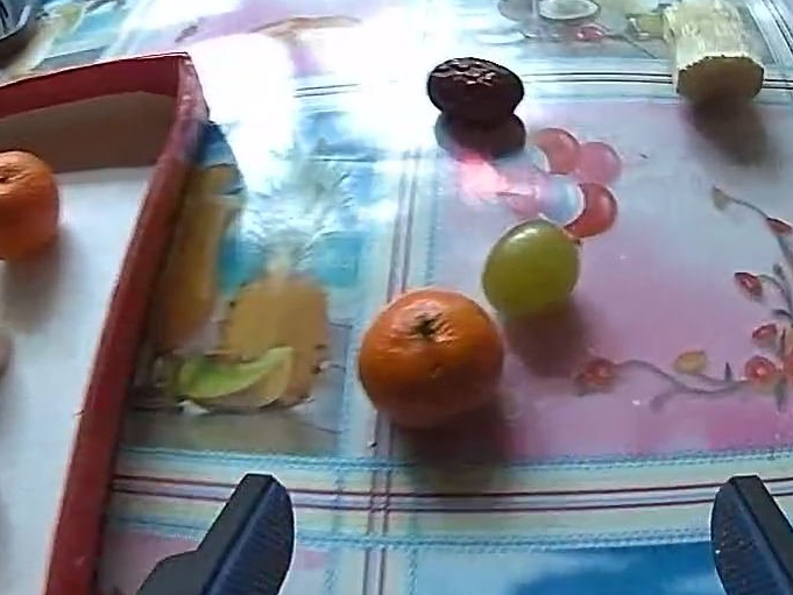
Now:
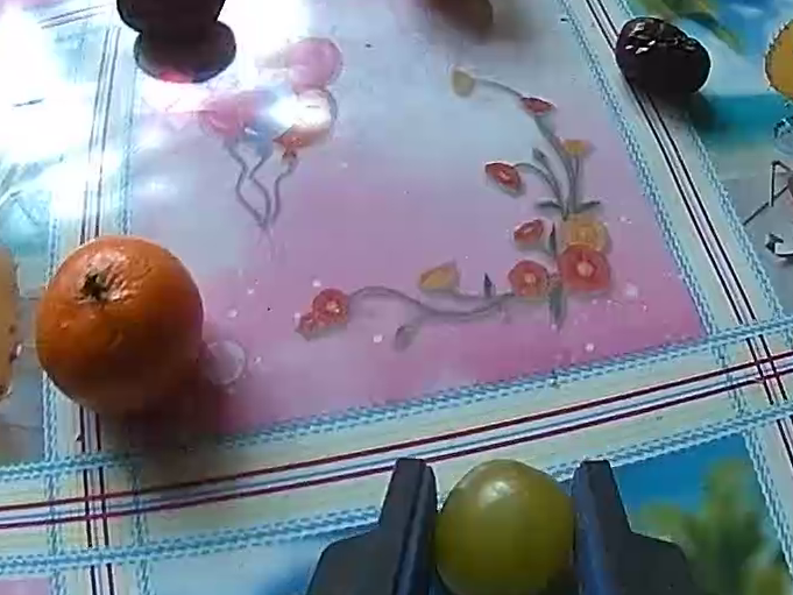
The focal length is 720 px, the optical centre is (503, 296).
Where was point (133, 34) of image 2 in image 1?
[436, 112]
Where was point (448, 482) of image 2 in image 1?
[681, 523]
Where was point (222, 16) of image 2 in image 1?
[518, 111]
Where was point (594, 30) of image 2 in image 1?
out of view
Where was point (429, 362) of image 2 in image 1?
[675, 426]
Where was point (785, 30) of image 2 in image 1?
out of view
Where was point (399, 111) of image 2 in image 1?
[667, 216]
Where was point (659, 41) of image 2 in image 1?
out of view
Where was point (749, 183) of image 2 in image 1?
out of view
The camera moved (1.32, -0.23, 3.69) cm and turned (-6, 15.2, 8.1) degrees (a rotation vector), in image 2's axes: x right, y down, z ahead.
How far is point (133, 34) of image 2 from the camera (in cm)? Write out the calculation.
Same point in image 1: (436, 112)
Lens distortion: too large to triangulate
Depth ≈ 17.7 cm
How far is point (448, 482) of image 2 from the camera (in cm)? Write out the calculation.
Same point in image 1: (681, 523)
Lens distortion: too large to triangulate
Depth ≈ 13.2 cm
